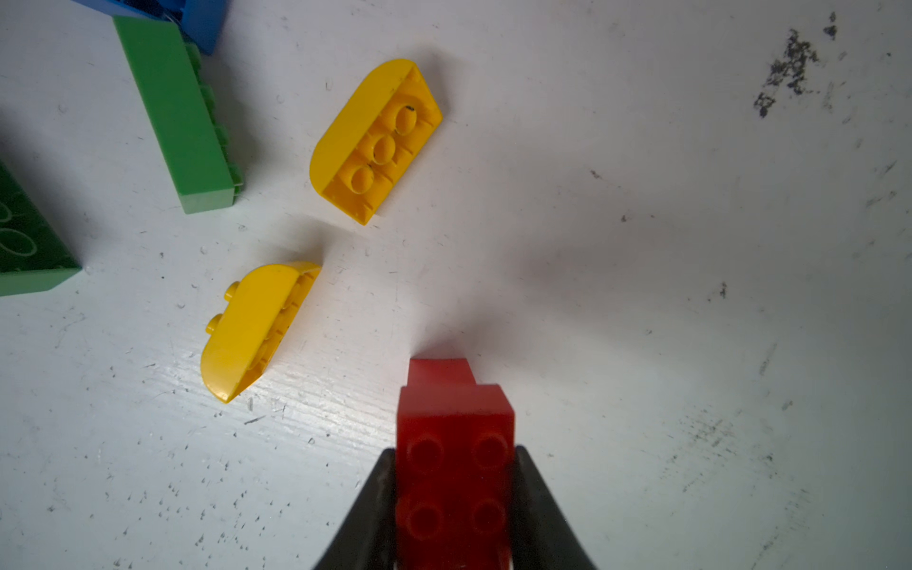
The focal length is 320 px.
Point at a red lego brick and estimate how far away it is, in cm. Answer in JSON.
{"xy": [454, 418], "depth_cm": 8.3}
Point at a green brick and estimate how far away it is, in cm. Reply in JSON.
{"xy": [178, 101], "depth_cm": 12.7}
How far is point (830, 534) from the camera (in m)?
0.221
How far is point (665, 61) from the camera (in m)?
0.177
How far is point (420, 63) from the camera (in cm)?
16.3
